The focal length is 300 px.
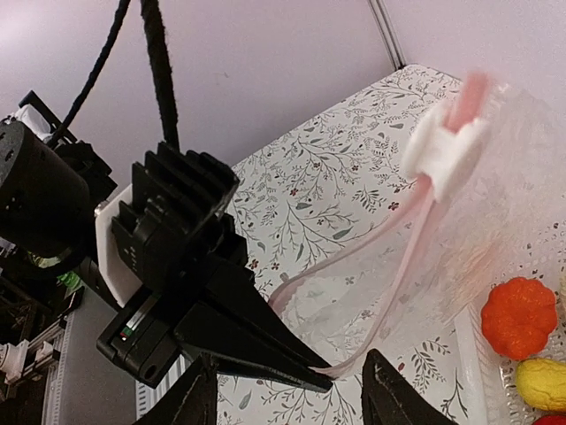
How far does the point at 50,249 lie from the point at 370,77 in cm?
84.9

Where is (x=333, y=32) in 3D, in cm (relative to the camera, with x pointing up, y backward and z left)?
(46.1, -68.0, -12.8)

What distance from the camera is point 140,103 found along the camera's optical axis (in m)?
0.657

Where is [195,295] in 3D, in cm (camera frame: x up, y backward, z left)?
(-3.9, -13.1, 4.1)

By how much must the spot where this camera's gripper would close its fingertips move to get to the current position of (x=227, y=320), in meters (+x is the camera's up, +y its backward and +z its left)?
(0.003, -0.036, 0.027)

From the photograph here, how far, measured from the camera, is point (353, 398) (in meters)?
0.289

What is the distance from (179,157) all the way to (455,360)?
0.331 metres

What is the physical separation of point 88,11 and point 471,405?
0.893 m

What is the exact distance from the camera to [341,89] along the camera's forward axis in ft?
2.561

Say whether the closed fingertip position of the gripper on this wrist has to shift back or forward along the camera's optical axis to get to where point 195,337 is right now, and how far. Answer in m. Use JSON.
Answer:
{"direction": "forward", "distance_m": 0.027}

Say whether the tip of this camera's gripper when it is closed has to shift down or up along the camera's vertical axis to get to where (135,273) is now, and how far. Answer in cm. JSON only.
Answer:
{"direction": "up", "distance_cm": 3.1}

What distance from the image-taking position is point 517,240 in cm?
30.2

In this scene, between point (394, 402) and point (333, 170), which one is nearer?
point (394, 402)

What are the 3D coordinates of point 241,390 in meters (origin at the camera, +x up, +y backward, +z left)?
(-0.244, -0.358, 0.058)

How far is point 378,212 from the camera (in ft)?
1.473

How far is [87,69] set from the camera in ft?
1.844

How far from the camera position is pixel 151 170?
0.071 metres

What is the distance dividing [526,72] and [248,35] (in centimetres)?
60.1

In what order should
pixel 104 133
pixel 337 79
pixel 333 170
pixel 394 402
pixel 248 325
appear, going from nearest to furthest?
1. pixel 394 402
2. pixel 248 325
3. pixel 333 170
4. pixel 104 133
5. pixel 337 79

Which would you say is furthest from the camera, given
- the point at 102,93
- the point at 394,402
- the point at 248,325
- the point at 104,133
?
the point at 104,133

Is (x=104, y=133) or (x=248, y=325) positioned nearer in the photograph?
(x=248, y=325)

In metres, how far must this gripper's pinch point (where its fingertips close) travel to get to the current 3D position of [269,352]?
0.037

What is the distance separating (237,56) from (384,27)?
0.401m

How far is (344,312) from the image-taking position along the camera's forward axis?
1.212 feet

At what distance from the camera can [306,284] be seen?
0.429m

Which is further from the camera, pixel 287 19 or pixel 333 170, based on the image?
pixel 287 19

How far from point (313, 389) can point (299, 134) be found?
649 millimetres
